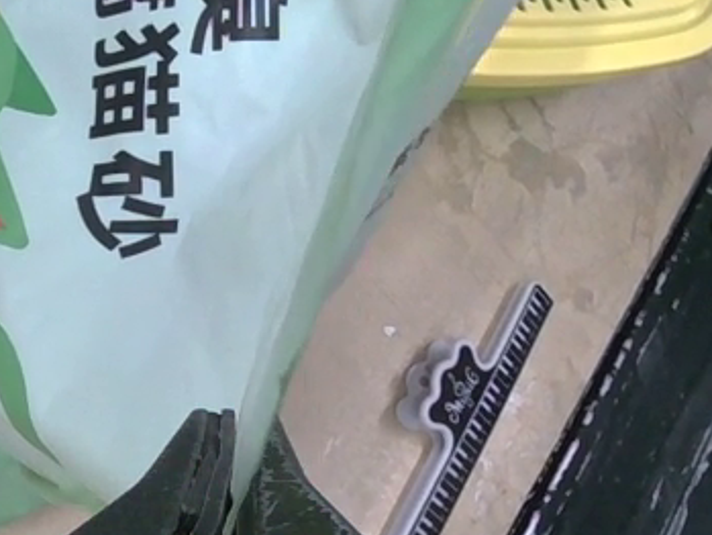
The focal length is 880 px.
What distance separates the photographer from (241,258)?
0.183 metres

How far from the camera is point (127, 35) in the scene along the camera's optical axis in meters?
0.212

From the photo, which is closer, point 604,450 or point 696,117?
point 604,450

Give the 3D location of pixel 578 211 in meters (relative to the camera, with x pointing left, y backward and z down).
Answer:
(-0.114, -0.466, -0.029)

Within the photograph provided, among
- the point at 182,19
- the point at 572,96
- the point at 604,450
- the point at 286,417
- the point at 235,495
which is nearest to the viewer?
the point at 235,495

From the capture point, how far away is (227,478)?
4.20 inches

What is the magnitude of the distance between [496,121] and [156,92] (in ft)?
0.952

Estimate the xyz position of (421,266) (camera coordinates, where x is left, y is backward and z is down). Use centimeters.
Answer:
(-3.0, -42.4, 0.0)

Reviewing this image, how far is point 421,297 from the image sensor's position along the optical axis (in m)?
0.420

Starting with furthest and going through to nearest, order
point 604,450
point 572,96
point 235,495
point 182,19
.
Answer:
point 572,96 > point 604,450 > point 182,19 > point 235,495

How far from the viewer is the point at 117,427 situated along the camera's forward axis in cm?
19.0

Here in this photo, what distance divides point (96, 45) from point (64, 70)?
12mm

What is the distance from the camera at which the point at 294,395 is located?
384 millimetres

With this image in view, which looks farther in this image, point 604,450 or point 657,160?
point 657,160

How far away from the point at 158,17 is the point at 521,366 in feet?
0.879

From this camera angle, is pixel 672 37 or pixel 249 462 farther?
pixel 672 37

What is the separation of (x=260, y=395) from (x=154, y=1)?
11.8cm

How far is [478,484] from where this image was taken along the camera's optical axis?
15.89 inches

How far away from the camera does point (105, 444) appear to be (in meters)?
0.191

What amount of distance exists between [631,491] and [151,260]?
0.311m

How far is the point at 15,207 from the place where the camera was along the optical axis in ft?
0.700

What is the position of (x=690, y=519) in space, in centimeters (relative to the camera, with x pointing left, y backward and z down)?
(-15.8, -43.0, 12.0)

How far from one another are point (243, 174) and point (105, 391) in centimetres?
5.7
